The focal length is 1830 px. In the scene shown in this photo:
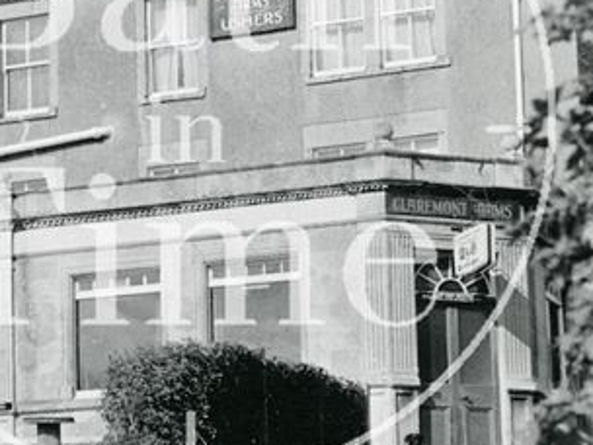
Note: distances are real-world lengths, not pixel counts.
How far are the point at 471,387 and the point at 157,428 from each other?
5527 mm

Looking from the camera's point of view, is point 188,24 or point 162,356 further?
point 188,24

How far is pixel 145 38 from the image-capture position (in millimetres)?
29408

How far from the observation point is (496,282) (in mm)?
25988

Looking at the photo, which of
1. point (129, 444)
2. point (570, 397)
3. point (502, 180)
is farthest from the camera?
point (502, 180)

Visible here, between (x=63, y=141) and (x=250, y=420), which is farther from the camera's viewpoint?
(x=63, y=141)

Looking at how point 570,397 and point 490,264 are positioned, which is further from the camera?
point 490,264

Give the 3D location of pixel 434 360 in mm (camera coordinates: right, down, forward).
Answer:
(1903, 1905, 25597)

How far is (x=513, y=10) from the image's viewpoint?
27712 mm

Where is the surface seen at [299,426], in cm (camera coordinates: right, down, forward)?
(3, 263, 2374)

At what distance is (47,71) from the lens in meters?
29.8

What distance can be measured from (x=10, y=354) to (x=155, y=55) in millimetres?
5681

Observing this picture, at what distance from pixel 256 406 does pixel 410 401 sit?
2943 millimetres

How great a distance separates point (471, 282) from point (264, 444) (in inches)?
172

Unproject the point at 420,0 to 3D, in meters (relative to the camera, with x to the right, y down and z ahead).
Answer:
(1.91, -3.42, 28.25)

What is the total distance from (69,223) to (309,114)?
437 centimetres

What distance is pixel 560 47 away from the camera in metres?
27.9

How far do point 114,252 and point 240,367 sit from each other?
4.34 metres

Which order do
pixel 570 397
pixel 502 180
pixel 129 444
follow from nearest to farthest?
pixel 570 397 → pixel 129 444 → pixel 502 180

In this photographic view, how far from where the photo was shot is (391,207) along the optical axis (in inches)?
996

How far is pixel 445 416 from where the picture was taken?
25495mm

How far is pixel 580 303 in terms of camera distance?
7623 mm

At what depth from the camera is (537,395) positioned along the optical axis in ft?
84.2
